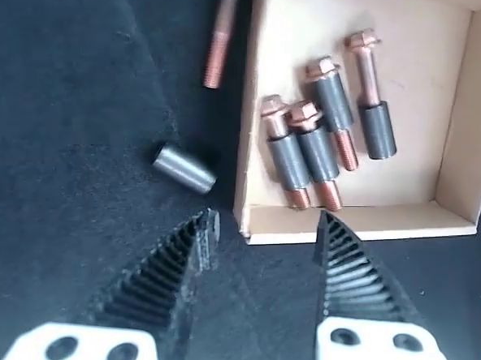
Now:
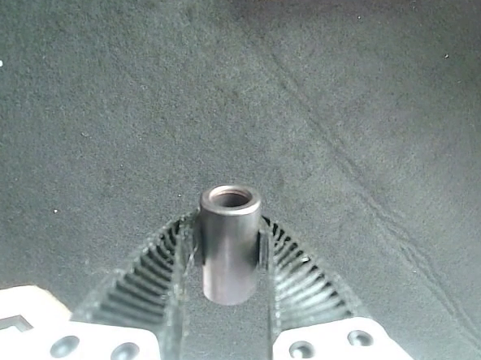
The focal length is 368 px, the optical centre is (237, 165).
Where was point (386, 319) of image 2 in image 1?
out of view
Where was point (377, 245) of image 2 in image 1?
out of view
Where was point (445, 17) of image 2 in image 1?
[466, 248]
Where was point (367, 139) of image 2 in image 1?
hidden
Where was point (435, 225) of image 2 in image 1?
out of view
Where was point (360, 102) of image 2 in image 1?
hidden
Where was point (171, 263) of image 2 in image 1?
on the gripper
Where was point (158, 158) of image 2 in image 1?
hidden
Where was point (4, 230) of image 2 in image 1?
out of view
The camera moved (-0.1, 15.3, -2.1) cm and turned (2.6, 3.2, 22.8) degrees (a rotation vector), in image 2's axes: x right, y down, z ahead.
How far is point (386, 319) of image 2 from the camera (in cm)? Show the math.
Same point in image 1: out of view, so can't triangulate
Estimated depth ≈ 33.3 cm
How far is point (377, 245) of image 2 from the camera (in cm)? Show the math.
Same point in image 1: out of view, so can't triangulate
Estimated depth ≈ 33.1 cm
